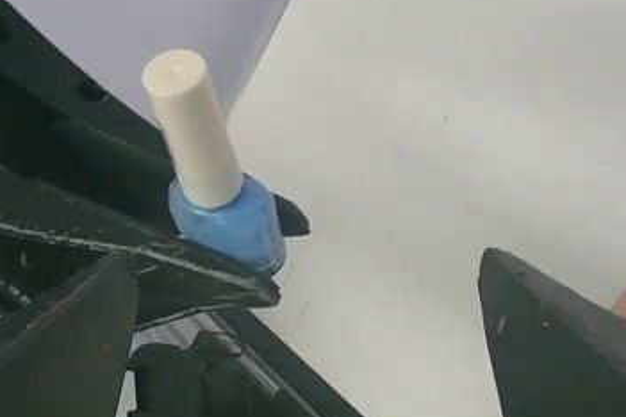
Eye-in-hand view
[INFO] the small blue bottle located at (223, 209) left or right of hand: Left.
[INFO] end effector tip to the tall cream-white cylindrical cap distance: 0.051 m.
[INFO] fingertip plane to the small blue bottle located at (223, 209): 0.033 m.
